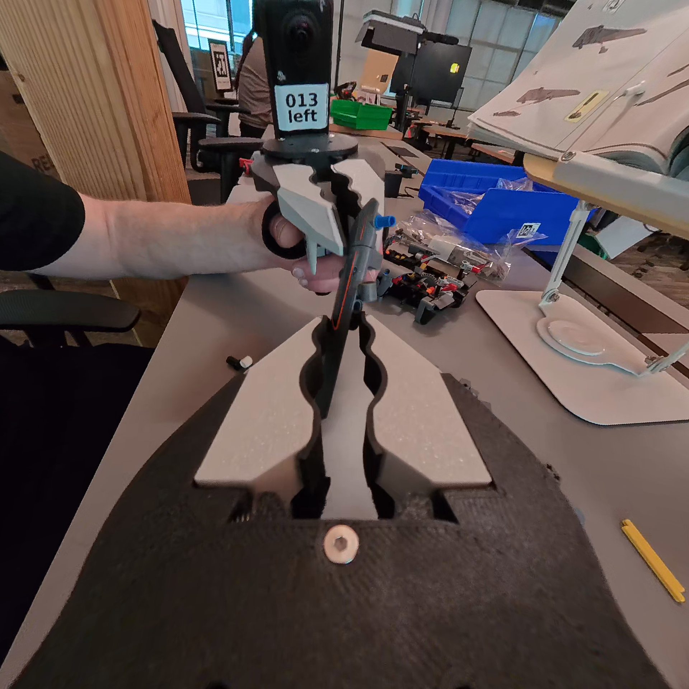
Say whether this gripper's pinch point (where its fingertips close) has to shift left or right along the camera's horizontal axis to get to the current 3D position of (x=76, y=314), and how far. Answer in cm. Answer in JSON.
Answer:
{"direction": "left", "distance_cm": 45.8}

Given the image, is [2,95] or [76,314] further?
[2,95]

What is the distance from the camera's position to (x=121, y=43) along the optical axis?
1.484 feet

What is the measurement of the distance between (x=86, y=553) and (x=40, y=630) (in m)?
0.03

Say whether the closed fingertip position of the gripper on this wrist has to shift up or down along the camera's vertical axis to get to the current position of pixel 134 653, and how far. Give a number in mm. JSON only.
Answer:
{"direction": "down", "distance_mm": 56}

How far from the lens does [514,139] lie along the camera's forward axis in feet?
1.13

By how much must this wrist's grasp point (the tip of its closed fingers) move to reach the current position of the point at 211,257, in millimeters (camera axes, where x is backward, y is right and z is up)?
(-166, -148, 82)

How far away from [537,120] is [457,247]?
176mm

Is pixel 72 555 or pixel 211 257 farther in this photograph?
pixel 211 257

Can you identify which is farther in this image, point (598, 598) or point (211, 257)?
point (211, 257)

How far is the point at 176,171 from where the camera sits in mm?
646

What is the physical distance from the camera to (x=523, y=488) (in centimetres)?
6.2

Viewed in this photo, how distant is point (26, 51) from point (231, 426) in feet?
2.42

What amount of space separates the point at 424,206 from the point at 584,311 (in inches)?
15.70

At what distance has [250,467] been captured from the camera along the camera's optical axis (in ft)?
0.22

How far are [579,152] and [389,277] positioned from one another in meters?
0.21

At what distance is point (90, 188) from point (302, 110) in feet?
1.90

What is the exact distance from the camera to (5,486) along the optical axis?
0.26 meters

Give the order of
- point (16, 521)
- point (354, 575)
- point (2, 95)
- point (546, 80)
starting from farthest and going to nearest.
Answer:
point (2, 95), point (546, 80), point (16, 521), point (354, 575)

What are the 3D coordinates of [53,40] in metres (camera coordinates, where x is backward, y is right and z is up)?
(-0.431, -0.434, 0.453)

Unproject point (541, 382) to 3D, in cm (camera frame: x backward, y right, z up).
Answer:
(-30.3, 20.7, -3.9)

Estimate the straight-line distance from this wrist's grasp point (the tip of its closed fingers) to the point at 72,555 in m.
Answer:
0.20

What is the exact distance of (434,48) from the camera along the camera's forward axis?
15.854ft

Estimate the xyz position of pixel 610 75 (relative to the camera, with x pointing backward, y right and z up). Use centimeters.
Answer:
(-30.6, 28.2, 28.5)

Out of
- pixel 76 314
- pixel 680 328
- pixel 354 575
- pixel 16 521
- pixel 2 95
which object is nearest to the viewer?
pixel 354 575

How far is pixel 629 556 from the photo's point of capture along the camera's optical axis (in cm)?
19.0

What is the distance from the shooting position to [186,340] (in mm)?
287
